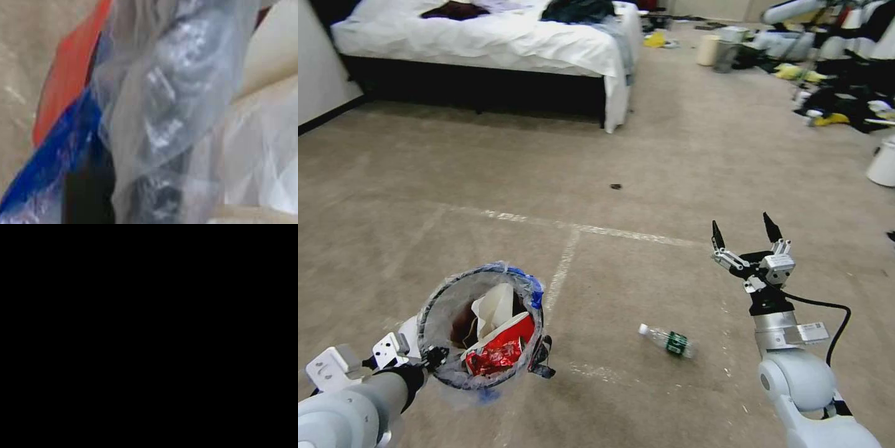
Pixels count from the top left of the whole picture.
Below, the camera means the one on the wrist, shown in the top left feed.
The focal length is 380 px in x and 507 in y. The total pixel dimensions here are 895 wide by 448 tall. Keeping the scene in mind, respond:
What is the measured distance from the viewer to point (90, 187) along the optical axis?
115 millimetres

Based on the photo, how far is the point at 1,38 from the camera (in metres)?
0.457

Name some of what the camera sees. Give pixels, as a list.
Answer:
- crinkly plastic liner [170,76]

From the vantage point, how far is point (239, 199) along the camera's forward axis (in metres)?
0.187

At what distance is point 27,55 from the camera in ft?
1.548
